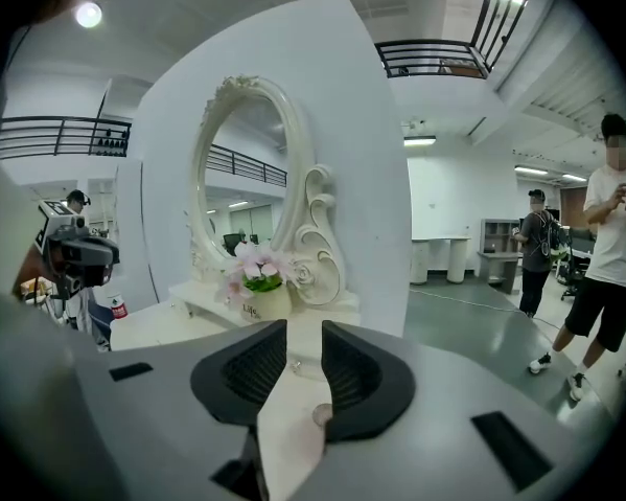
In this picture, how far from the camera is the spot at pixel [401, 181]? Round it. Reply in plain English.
About 29 centimeters.

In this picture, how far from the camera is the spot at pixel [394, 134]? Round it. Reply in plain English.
About 27 centimeters.

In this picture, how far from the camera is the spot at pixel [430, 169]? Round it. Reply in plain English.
About 223 centimeters.

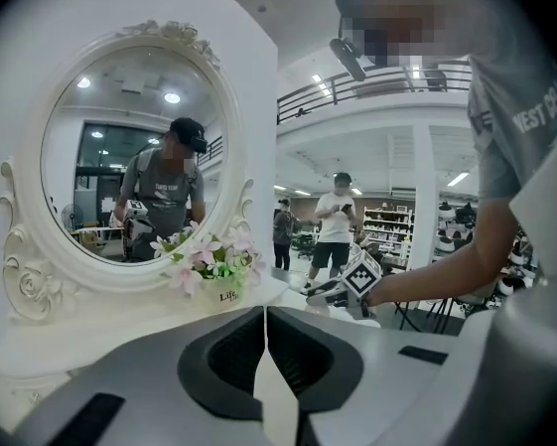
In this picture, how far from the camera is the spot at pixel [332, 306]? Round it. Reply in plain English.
About 37 centimeters.

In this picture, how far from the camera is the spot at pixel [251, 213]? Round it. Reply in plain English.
About 50 centimeters.

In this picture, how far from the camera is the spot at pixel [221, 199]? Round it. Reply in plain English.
About 39 centimeters.

